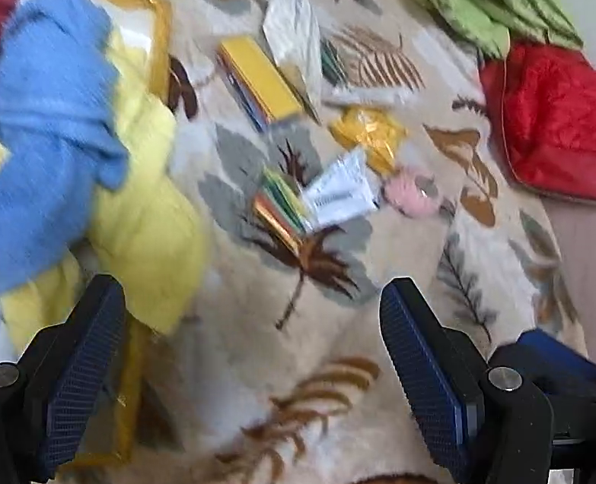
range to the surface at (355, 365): 282 millimeters.
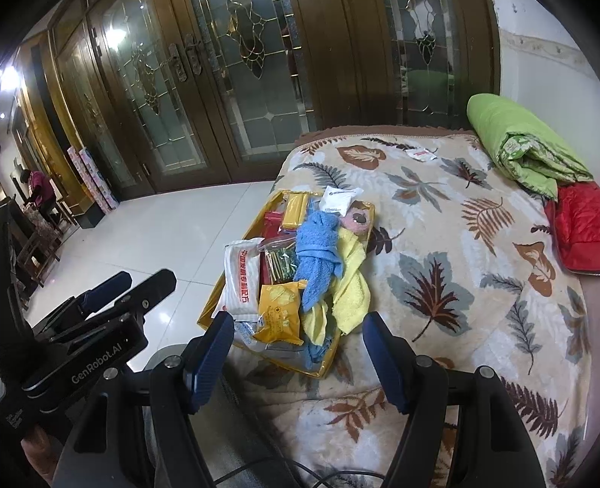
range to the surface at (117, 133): 1344 millimeters.
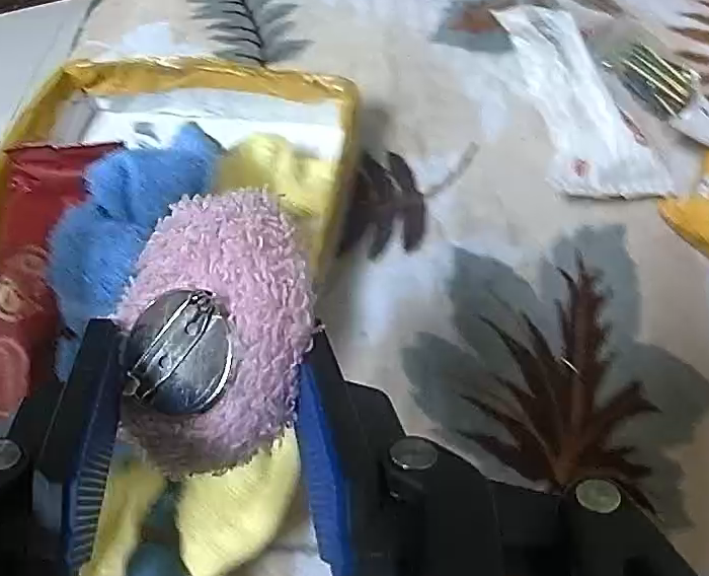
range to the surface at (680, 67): 308 millimeters.
